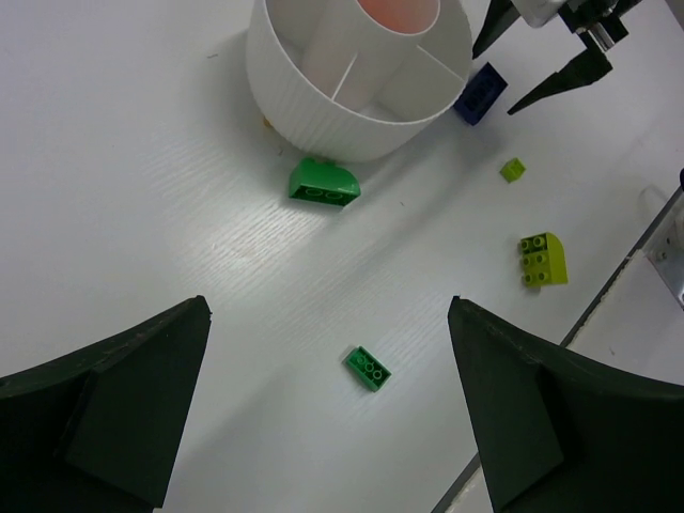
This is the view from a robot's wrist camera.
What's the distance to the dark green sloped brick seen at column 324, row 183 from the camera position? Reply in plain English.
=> Approximately 0.302 m.
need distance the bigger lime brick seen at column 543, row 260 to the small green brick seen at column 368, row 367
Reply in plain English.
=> Roughly 0.190 m.
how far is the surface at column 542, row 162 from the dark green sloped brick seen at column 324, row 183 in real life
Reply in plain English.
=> Looks like 0.259 m.
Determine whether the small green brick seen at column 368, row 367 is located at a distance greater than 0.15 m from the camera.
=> Yes.
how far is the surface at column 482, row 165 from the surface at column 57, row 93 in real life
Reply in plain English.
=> 0.347 m or so.
